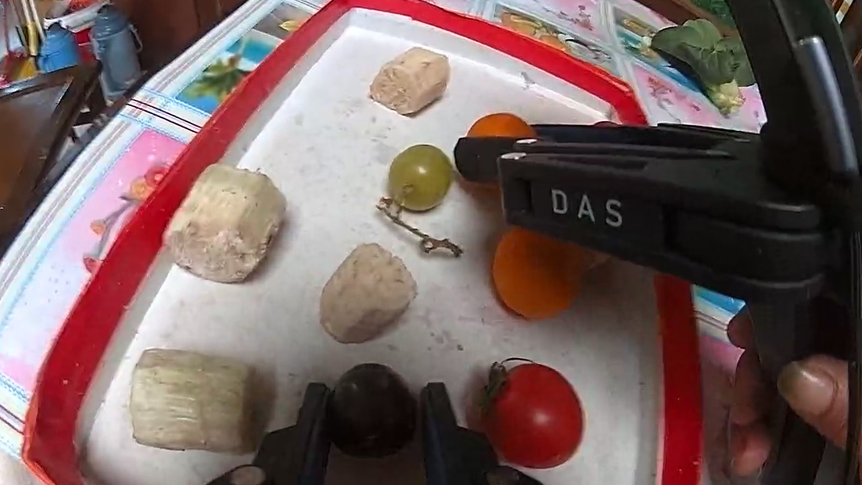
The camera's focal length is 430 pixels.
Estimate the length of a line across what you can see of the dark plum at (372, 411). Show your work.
Real size ≈ 2.6 cm
Edge pixels: (372, 363), (372, 458)
Size in the image = 458 - 363 = 95 px
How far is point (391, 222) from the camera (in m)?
0.166
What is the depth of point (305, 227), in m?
0.159
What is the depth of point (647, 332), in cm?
15.6
